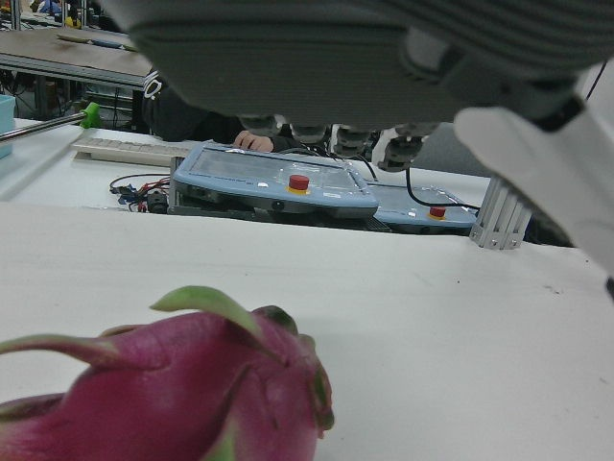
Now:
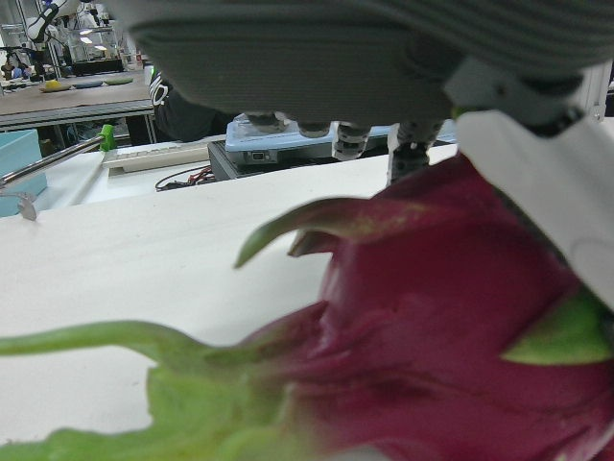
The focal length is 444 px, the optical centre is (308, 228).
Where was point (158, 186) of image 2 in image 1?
[112, 185]
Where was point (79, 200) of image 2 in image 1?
[31, 179]
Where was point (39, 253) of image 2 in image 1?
out of view
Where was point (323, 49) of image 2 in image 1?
on the gripper
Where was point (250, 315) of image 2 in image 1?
hidden
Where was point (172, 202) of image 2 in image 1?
[89, 224]
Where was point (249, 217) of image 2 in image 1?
[147, 265]
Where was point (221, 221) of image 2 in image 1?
[119, 261]
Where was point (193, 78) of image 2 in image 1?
on the gripper
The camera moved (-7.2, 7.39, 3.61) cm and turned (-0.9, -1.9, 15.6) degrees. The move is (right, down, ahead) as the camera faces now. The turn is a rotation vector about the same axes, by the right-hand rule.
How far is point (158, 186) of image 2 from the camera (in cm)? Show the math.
Same point in image 1: (112, 185)
Lens distortion: small
Corrected for the turn = (112, 185) rotated by (0.9, 1.9, -15.6) degrees = (124, 230)
Parallax in y = 230 - 186 = 44 px
Pixels from centre = 230 - 228 = 2 px
Depth = (focal length * move down - pixels from centre * move ahead) / parallax = (444 * 7.39 - 2 * 3.61) / 44 = (3281.16 - 7.22) / 44 = 3273.94 / 44 = 74.4 cm
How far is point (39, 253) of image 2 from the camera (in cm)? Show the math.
Same point in image 1: out of view, so can't triangulate
Depth by eye ~ 34.8 cm
